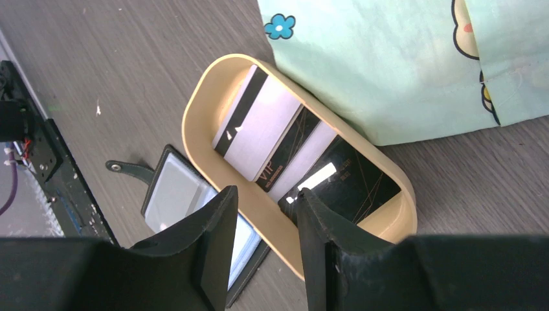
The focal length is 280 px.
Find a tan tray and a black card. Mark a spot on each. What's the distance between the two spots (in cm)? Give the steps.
Tan tray: pixel (392, 223), depth ≈ 19.6 cm
Black card: pixel (351, 186), depth ≈ 20.7 cm
Gap across the image ≈ 3.5 cm
Depth gap = 20.7 - 19.6 = 1.1 cm
Total distance = √(gap across the image² + depth gap²) = √(3.5² + 1.1²) = 3.7 cm
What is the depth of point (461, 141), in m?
0.181
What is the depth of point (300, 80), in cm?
21.6
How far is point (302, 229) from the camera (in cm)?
12.2
